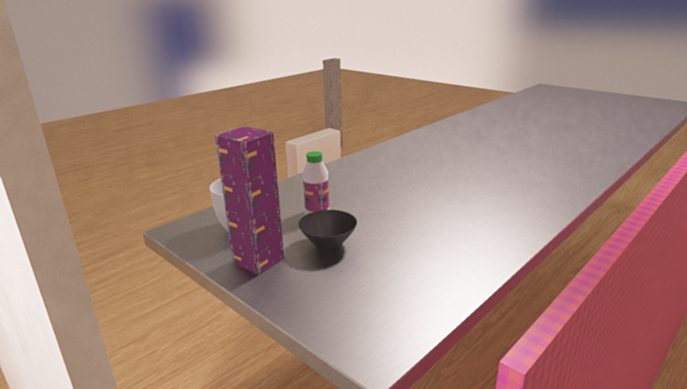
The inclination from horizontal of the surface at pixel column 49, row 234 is 90 deg.
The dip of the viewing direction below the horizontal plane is 24 deg.
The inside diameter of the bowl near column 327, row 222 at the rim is 97 mm.
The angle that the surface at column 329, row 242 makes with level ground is 55 deg.
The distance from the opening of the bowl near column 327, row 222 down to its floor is 38 mm.
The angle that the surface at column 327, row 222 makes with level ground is 54 deg.
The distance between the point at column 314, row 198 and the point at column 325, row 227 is 73 mm.
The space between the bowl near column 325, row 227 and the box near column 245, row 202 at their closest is 35 mm.
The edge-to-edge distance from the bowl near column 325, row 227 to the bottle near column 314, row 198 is 48 mm.
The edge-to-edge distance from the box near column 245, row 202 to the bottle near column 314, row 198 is 137 mm.
